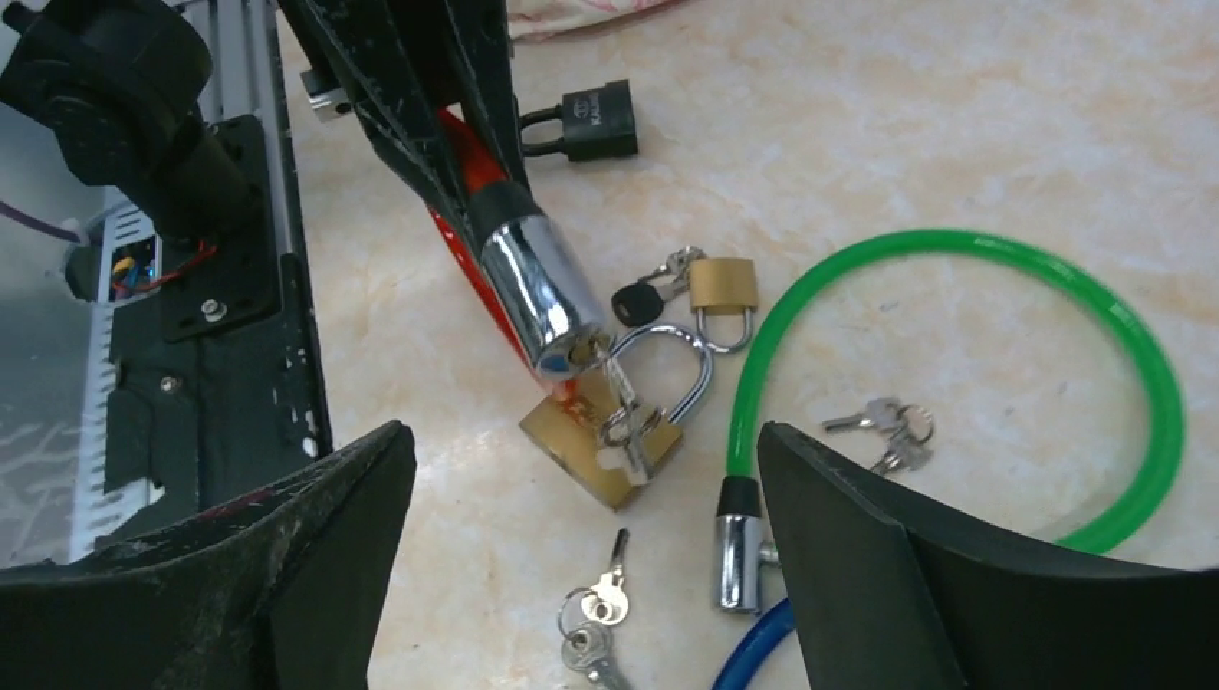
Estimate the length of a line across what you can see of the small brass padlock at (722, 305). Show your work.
Real span ~ 3.6 cm
Opposite edges: (692, 307), (758, 303)
Span in pixels = sqrt((758 - 692)**2 + (307 - 303)**2) = 66 px
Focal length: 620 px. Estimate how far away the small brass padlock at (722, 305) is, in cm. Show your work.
Distance = focal length * real span / span in pixels = 620 * 3.6 / 66 = 33.8 cm
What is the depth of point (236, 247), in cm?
40.2
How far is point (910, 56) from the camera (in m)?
0.448
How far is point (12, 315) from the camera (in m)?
0.398
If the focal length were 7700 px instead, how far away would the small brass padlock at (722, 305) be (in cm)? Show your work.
Distance = focal length * real span / span in pixels = 7700 * 3.6 / 66 = 420.0 cm
